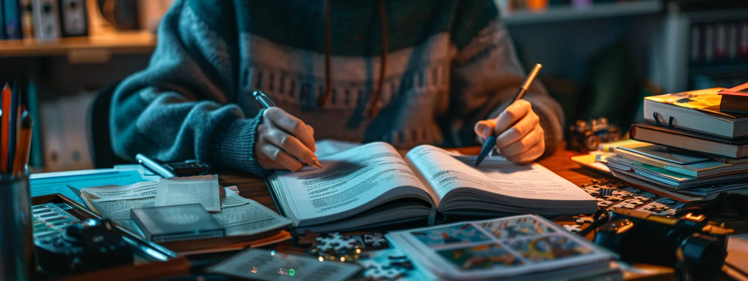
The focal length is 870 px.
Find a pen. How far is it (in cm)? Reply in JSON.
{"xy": [515, 98], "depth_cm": 122.9}
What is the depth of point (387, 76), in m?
1.582
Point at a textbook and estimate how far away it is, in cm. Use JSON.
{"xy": [417, 189], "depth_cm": 95.8}
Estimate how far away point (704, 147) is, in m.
1.043
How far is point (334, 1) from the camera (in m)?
1.505
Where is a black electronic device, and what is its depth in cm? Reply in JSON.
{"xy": [83, 249], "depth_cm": 80.1}
